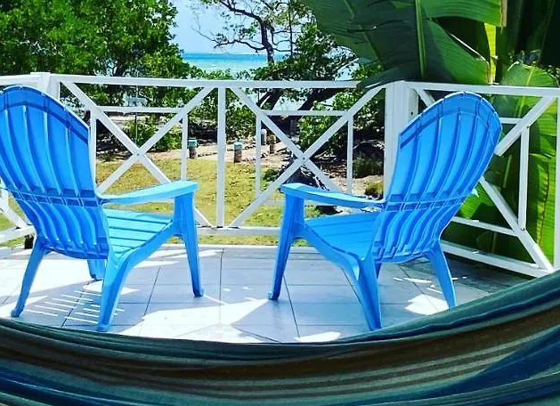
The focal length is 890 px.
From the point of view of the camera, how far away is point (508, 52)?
5.80 metres

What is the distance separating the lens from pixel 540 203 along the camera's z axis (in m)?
4.99

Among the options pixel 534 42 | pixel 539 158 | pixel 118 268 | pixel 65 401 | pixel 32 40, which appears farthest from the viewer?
pixel 32 40

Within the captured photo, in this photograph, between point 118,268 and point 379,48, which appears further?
point 379,48

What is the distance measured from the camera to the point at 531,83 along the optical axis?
485cm

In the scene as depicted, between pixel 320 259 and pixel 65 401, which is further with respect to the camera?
pixel 320 259

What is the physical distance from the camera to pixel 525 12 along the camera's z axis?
603 centimetres

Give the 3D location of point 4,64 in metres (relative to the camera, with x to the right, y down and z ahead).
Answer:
(-4.14, -2.08, 13.16)

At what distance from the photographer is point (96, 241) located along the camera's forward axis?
11.7ft

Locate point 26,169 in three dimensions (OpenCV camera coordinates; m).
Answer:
(-1.01, -0.13, 3.51)

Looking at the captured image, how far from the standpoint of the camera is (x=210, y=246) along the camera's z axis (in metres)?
5.47

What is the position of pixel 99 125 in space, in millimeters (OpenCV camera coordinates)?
(-2984, -1271, 14560)

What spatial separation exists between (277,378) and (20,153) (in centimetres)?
208

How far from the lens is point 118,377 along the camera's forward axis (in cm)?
176

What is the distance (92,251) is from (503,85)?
8.38ft

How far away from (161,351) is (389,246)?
1.95 meters

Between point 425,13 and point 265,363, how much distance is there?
3644 mm

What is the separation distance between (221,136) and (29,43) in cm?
874

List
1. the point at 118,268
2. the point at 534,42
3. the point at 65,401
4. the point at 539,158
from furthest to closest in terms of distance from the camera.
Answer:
1. the point at 534,42
2. the point at 539,158
3. the point at 118,268
4. the point at 65,401

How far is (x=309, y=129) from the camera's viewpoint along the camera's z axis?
11.9 m

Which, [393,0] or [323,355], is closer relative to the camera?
[323,355]

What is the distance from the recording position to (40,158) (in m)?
3.48

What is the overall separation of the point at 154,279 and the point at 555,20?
319 centimetres
